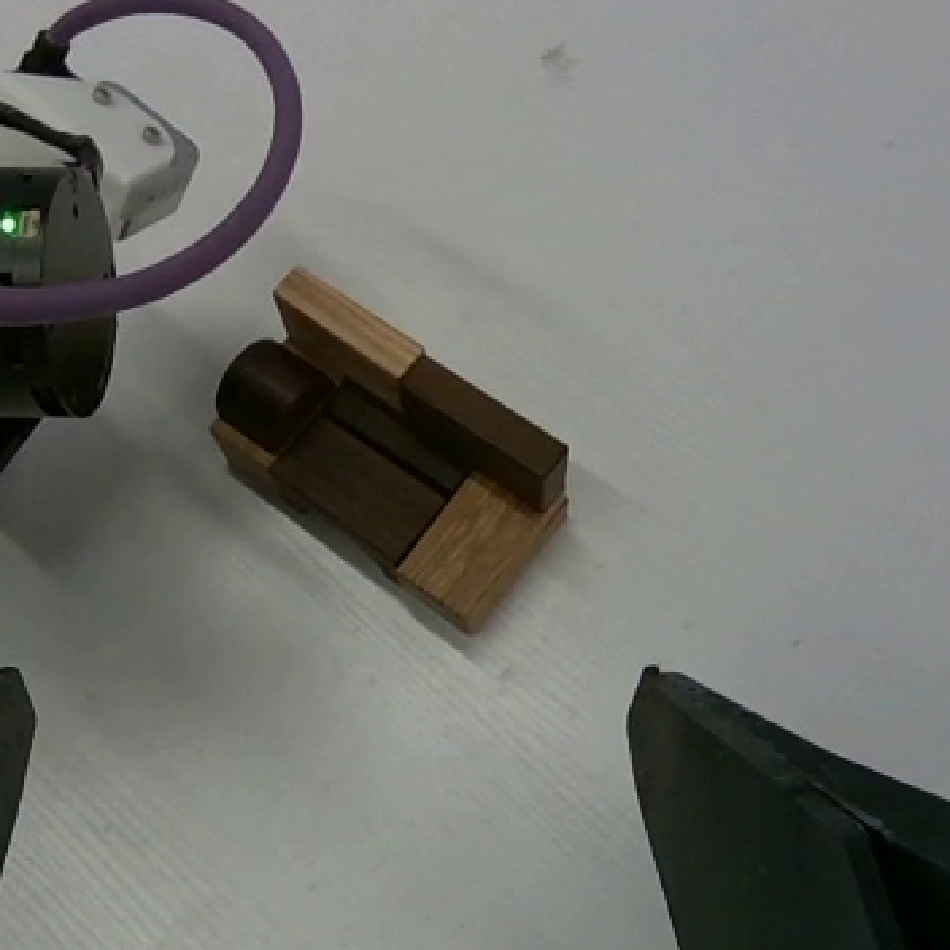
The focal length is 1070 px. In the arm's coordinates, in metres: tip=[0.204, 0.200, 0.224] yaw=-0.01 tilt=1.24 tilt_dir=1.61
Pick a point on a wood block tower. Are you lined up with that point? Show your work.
Wood block tower: at (398, 457)
Going straight down, the gripper lands at: (440, 849)
Offset right in the picture ≈ -0.007 m
Offset up in the picture ≈ 0.131 m
Picture right, in the arm's axes = (cos(yaw), sin(yaw)) = (cos(-0.01), sin(-0.01)) = (1.000, -0.010)
Picture up, in the arm's axes = (-sin(yaw), cos(yaw)) = (0.010, 1.000)
Move = offset right * picture right + offset up * picture up = -0.007 * (1.000, -0.010) + 0.131 * (0.010, 1.000) = (-0.006, 0.131) m
New position = tip + move = (0.204, 0.200) + (-0.006, 0.131) = (0.198, 0.331) m
Length of the move = sqrt((-0.006)^2 + 0.131^2) = 0.131 m
Lined up (within 0.02 m)? 0.131 >= 0.02, so no
